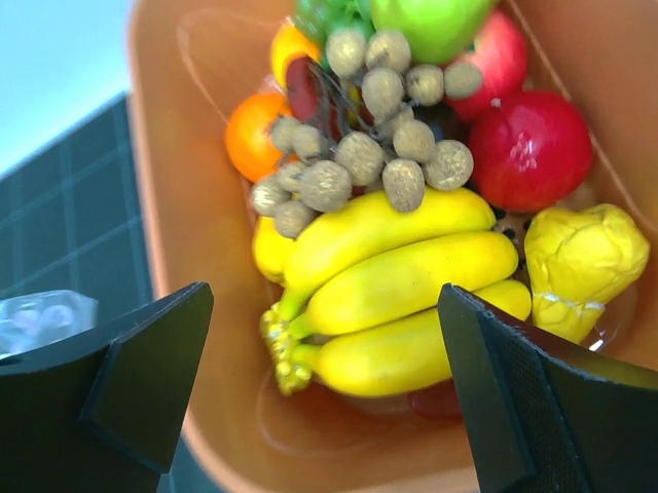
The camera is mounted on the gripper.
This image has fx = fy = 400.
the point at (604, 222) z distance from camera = 226 mm
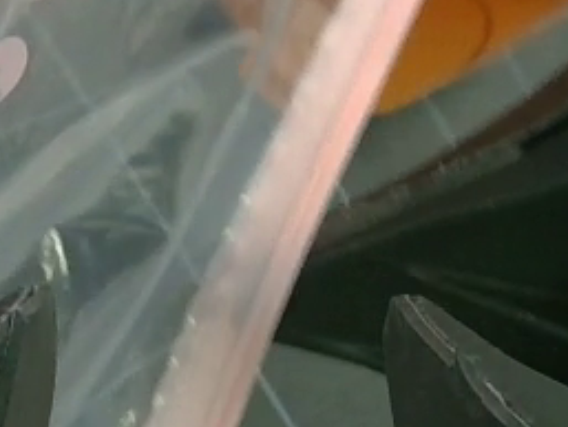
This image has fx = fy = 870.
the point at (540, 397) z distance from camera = 98 mm
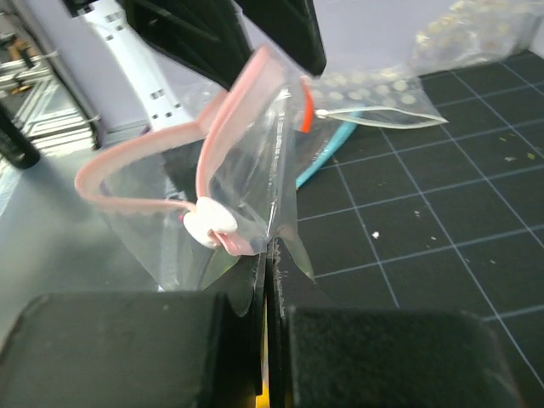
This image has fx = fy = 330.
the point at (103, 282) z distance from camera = 517 mm
